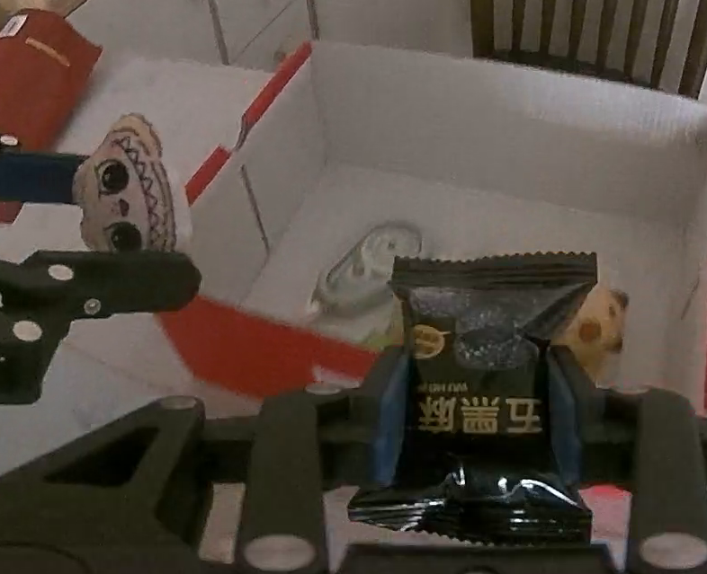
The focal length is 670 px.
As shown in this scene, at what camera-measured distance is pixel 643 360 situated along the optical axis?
36.5 cm

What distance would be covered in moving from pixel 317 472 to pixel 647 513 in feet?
0.12

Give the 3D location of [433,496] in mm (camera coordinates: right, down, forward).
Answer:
(14, 41, 124)

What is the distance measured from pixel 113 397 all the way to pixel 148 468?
1.157 feet

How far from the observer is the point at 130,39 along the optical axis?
841 mm

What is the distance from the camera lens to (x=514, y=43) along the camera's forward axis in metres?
1.13

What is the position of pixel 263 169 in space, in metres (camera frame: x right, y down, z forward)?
(-0.058, -0.073, 0.415)

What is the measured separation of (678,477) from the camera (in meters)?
0.07

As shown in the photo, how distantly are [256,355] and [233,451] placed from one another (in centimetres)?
23.4

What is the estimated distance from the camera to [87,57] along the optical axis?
0.62 m

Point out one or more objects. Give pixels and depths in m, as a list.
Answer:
- black snack packet (486, 355): 0.129 m

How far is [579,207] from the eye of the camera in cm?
44.1

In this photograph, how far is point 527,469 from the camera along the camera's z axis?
4.75 inches

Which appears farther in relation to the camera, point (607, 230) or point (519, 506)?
point (607, 230)

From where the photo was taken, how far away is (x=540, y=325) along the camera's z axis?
13.0cm

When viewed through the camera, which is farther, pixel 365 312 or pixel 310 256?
pixel 310 256

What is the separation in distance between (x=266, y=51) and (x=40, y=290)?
1110mm

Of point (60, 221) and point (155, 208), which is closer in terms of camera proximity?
point (155, 208)
